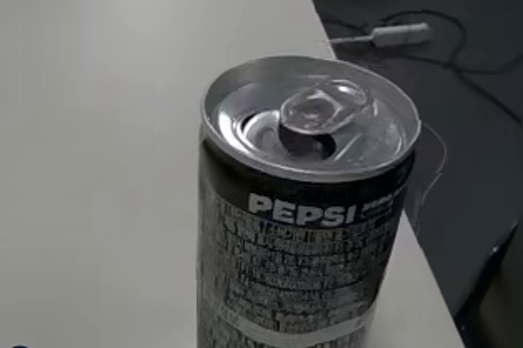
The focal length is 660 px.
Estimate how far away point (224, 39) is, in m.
0.410
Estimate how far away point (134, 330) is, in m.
0.224
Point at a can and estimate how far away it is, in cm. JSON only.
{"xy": [307, 248], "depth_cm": 14.8}
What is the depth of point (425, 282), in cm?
25.6
